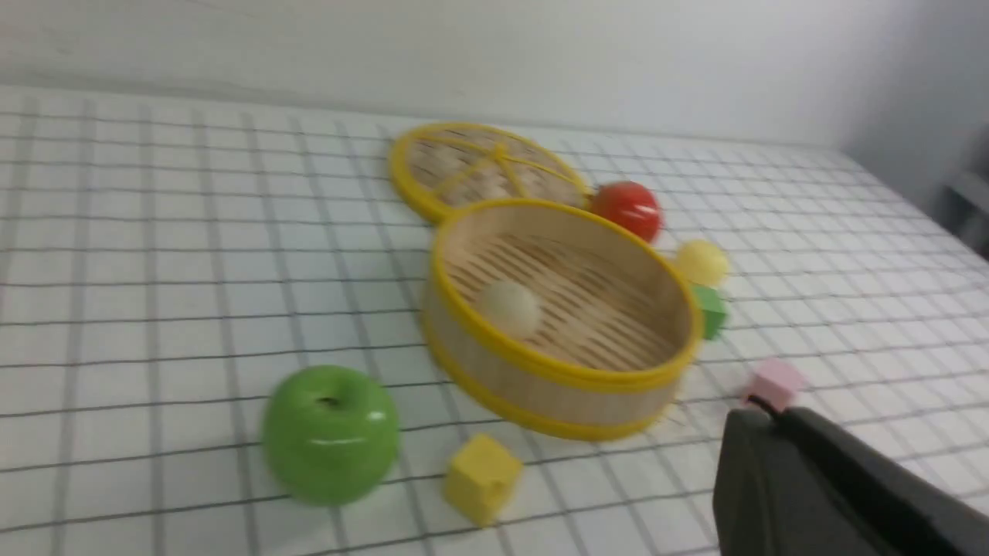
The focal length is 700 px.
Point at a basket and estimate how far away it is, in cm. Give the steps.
Location: (578, 381)
Edges: (429, 274), (686, 365)
Size in pixels = √((686 − 429)² + (365 − 274)²) = 273 px
Actual size ≈ 19.8 cm
Depth = focal length × actual size / size in pixels = 700 × 19.8 / 273 = 50.8 cm
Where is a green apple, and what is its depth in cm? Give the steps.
Location: (331, 418)
Edges: (329, 366), (329, 504)
Size in pixels = 504 − 366 = 138 px
Actual size ≈ 7.8 cm
Depth = focal length × actual size / size in pixels = 700 × 7.8 / 138 = 39.6 cm
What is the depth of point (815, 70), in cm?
101.8
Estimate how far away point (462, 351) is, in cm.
49.9
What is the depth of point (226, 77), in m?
0.750
